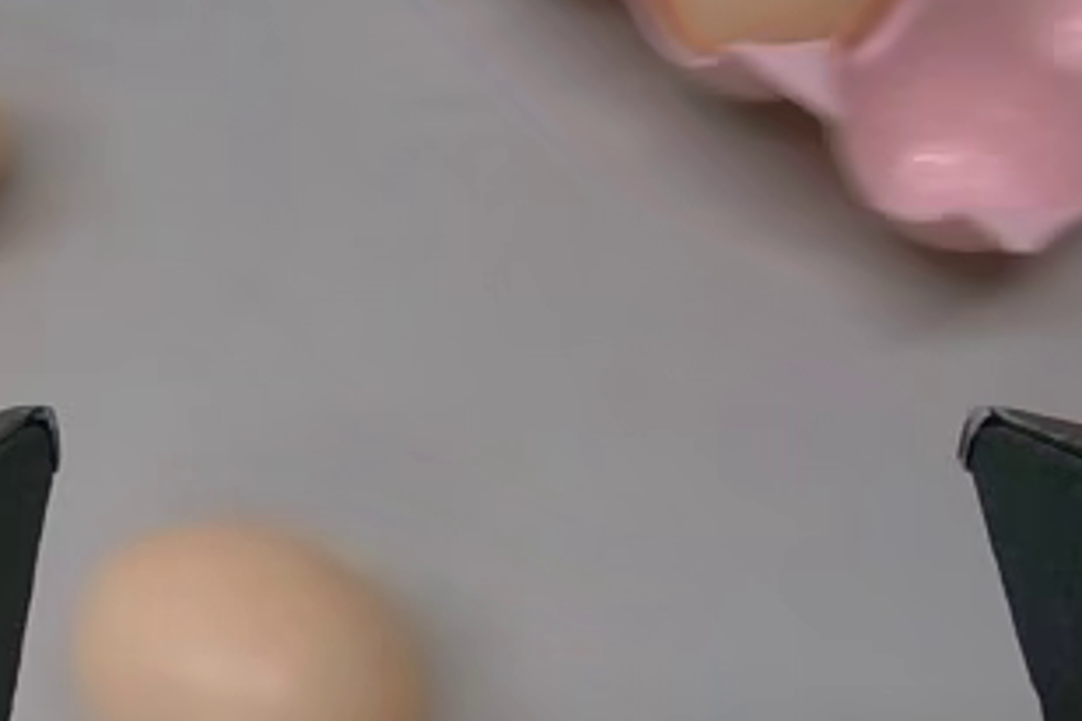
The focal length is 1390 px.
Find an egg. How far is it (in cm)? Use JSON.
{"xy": [253, 687], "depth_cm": 15.8}
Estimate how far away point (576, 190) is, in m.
0.239
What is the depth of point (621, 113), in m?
0.249
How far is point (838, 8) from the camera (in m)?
0.219
